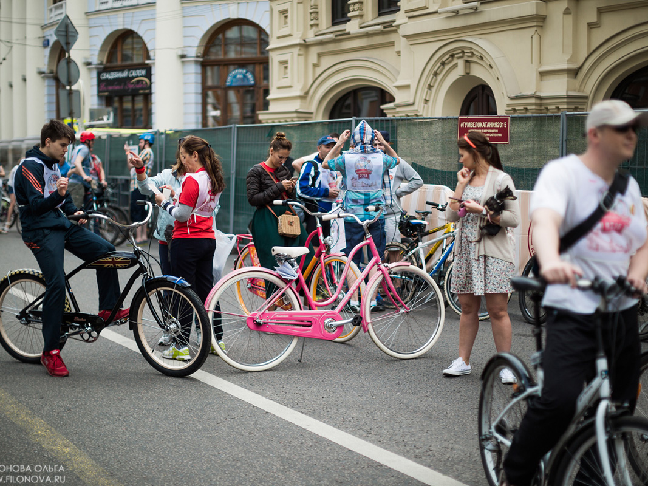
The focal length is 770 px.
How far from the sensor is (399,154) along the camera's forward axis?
1068 cm

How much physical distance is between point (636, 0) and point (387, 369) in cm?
826

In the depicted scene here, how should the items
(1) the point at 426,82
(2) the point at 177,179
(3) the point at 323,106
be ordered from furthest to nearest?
(3) the point at 323,106 > (1) the point at 426,82 > (2) the point at 177,179

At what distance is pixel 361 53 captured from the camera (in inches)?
673

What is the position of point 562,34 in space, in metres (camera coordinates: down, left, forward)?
(-3.36, -3.85, 12.48)

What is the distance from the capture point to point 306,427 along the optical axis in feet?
15.6

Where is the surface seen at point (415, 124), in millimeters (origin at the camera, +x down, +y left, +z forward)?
(-1597, -1232, 10451)

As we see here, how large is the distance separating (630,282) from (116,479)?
2.67 meters

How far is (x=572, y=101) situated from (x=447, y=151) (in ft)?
11.8

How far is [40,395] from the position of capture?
5406 mm

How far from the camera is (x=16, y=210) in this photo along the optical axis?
17.0m

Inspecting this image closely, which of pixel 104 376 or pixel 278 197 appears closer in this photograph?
pixel 104 376

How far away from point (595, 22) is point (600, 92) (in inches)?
43.3

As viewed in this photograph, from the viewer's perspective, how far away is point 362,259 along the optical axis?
26.6 feet

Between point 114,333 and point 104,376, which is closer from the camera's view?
point 104,376

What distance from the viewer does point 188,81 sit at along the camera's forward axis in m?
32.5

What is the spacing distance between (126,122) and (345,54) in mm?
21199

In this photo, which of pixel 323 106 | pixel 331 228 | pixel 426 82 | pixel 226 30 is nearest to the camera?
pixel 331 228

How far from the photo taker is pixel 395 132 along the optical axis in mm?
10754

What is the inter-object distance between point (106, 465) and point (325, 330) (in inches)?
94.4

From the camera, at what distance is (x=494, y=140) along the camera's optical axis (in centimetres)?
953

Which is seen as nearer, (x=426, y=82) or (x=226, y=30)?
(x=426, y=82)

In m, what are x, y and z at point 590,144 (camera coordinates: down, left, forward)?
(-0.38, -1.03, 2.99)
